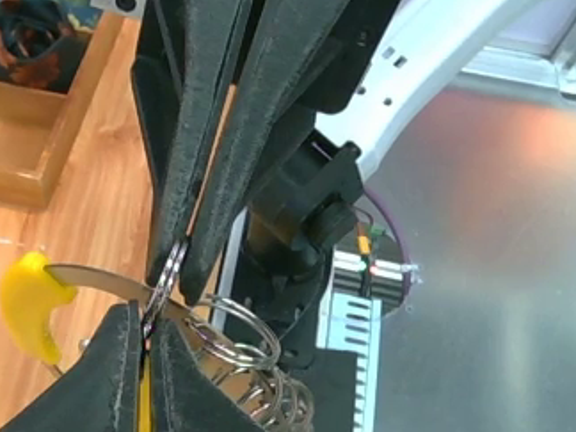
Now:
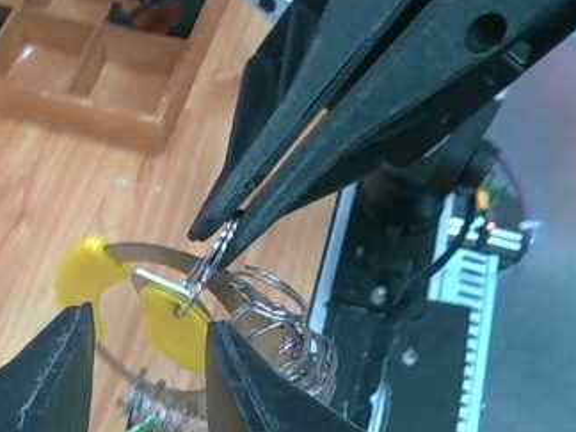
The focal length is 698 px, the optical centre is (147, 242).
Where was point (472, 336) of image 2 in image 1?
[360, 382]
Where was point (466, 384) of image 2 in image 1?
out of view
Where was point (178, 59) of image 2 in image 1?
[59, 113]
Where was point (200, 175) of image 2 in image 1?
[85, 230]
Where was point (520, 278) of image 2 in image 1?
[403, 320]
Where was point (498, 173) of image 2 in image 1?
[377, 218]
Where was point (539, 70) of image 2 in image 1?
[411, 114]
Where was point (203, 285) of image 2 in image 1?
moved
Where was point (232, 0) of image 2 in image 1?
[114, 52]
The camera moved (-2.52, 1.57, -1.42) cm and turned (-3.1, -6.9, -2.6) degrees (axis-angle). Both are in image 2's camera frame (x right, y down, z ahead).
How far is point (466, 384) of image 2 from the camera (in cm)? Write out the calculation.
Match in image 1: out of view, so can't triangulate
Depth ≈ 50.2 cm
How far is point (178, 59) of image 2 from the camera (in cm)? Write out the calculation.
Match in image 1: (59, 113)
Lens distortion: small
With the camera's turn undone = (59, 113) rotated by (3.1, 6.9, 2.6) degrees = (150, 73)
Shift in x = 150 - 178 = -28 px
Pixels from centre = 150 - 147 = 3 px
Depth = (focal length * move right - pixels from centre * move ahead) / shift = (698 * (-2.52) - 3 * (-1.42)) / (-28) = (-1758.96 - (-4.26)) / (-28) = -1754.7 / (-28) = 62.7 cm
